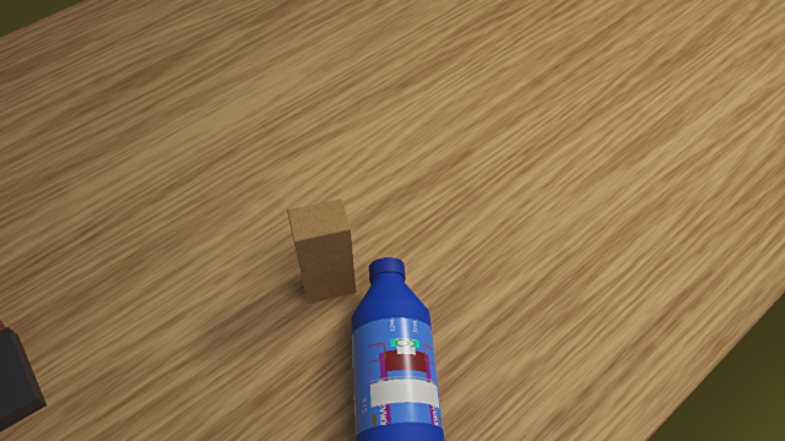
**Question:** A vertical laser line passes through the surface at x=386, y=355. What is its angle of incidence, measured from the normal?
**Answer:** 11 deg.

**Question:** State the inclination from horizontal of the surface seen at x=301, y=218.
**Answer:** 0 deg.

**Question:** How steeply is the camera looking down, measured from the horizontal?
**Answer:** 56 deg.

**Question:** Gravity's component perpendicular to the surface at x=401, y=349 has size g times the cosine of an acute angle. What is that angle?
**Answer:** 9 deg.

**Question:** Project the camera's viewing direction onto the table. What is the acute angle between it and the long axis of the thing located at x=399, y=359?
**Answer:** 5 deg.

